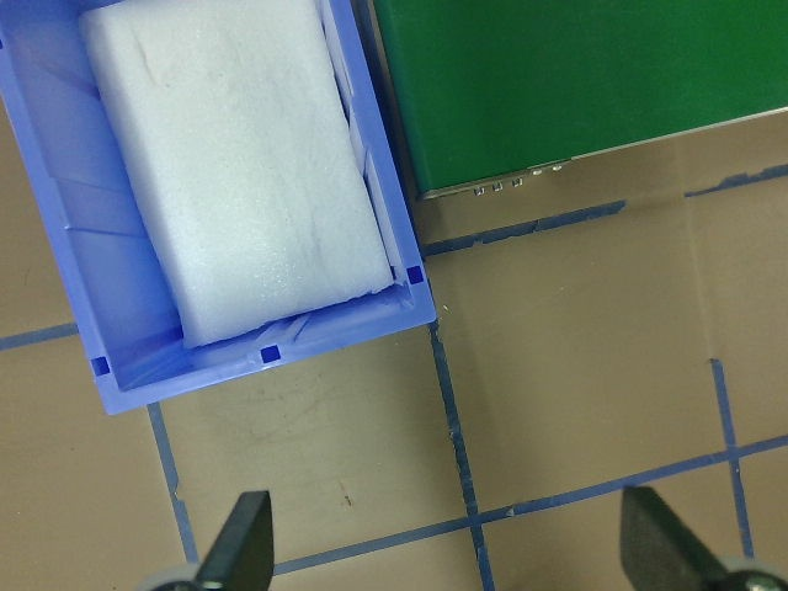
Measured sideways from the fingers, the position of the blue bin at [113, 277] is 0.192 m to the left.
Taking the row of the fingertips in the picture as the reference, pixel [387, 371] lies above it.
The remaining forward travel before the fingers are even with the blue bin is 0.207 m.
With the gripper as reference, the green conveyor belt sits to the right.
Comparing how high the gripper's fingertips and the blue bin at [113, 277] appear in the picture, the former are lower.
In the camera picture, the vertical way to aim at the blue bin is up.
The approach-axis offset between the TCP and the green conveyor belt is 0.256 m.
